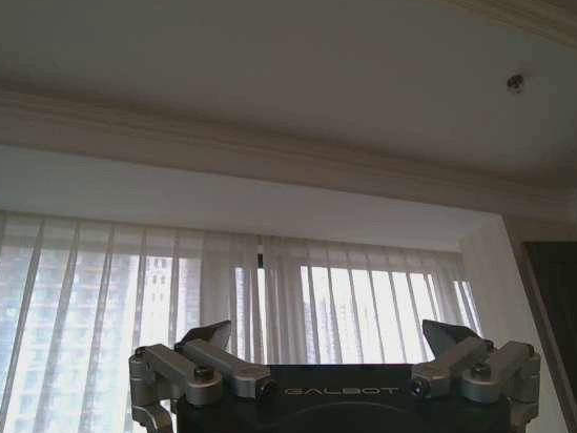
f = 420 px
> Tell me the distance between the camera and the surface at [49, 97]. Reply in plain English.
The depth is 1.82m.
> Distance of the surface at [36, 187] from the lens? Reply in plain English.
2.07m or so.
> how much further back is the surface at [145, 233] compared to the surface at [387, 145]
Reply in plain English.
It's 0.36m deeper.
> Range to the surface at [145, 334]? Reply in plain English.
Somewhere near 2.36m.
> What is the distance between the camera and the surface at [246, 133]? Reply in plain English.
2.09m from the camera.
